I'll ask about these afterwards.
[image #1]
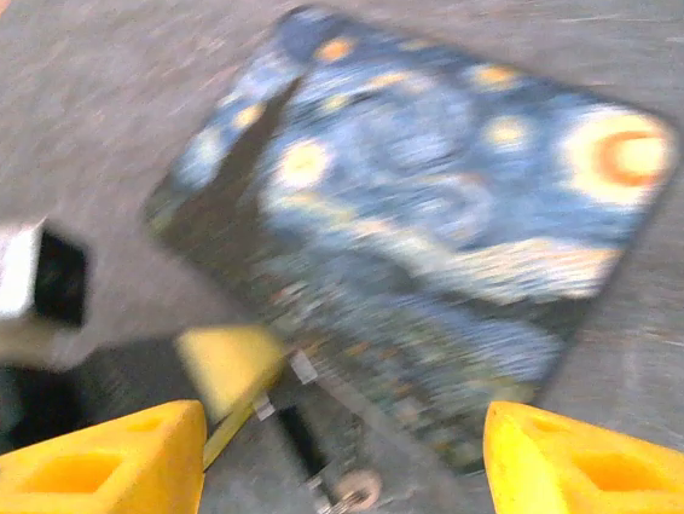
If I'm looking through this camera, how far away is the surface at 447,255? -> About 157 millimetres.
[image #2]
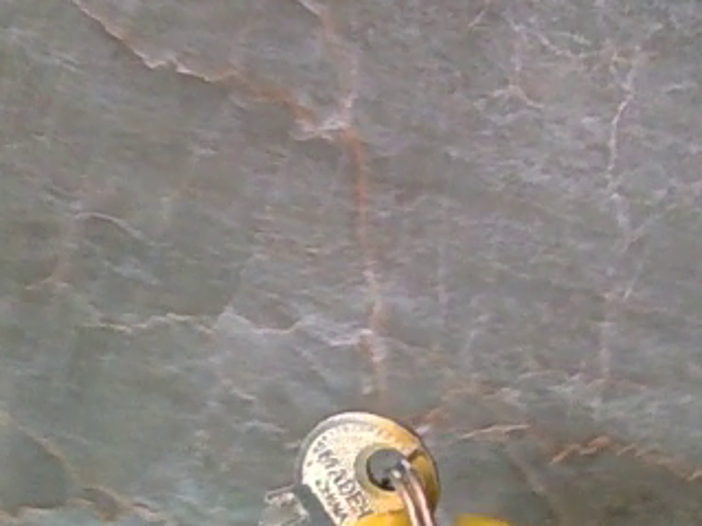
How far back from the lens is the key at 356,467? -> About 134 millimetres.
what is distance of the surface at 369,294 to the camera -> About 138 millimetres.
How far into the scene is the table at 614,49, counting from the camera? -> About 121 millimetres.
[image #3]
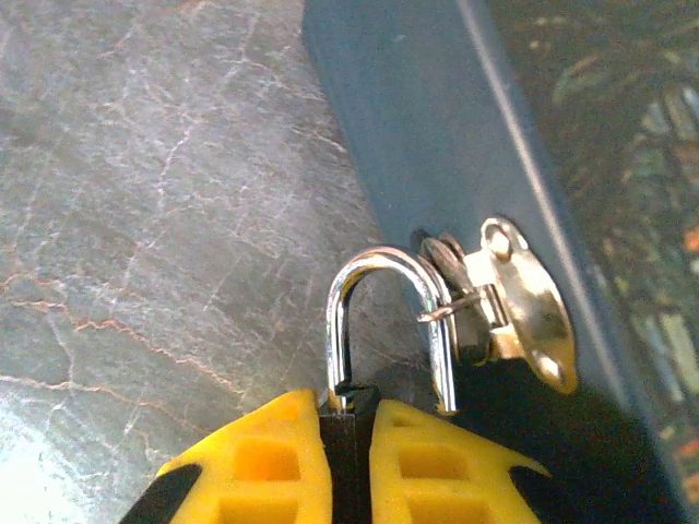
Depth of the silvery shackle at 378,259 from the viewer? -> About 79 millimetres.
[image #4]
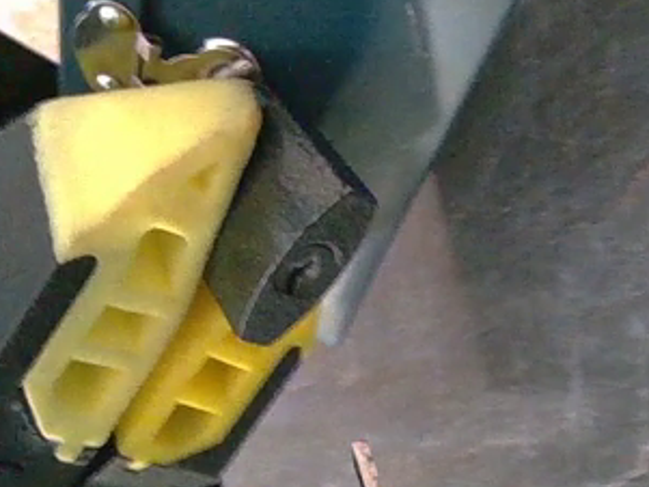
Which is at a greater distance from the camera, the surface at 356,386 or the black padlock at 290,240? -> The surface at 356,386.
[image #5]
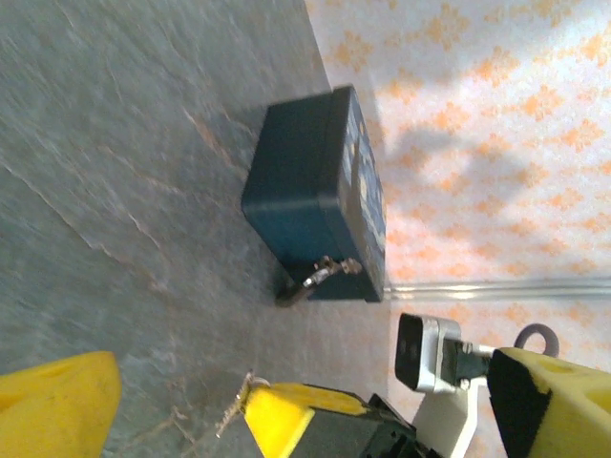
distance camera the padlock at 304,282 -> About 306 millimetres.
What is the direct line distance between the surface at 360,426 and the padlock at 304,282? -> About 135 millimetres.
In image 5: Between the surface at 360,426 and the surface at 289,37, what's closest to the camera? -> The surface at 360,426.
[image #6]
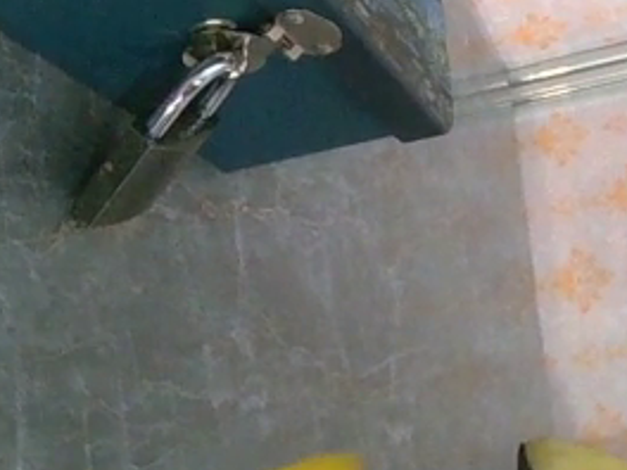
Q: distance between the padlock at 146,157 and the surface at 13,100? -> About 32 millimetres.
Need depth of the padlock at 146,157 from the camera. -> About 219 millimetres.
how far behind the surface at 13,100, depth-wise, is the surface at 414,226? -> About 270 millimetres.
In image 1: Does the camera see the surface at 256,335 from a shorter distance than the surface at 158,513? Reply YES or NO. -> NO.
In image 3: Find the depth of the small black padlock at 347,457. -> About 67 millimetres.
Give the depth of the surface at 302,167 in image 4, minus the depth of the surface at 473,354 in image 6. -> -415 millimetres.
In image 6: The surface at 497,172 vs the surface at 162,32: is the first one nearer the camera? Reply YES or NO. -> NO.
